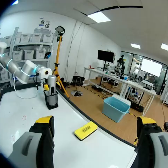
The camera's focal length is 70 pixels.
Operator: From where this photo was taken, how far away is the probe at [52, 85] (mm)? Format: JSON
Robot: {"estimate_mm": 374}
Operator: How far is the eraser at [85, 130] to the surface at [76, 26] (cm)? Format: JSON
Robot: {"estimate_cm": 315.2}
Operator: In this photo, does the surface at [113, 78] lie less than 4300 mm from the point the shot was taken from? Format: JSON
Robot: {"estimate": true}
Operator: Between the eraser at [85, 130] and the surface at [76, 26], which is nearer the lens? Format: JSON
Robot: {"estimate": "eraser at [85, 130]"}
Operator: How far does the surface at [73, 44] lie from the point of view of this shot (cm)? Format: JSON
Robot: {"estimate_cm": 253.7}
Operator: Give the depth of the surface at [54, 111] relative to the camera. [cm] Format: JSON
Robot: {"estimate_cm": 39.9}
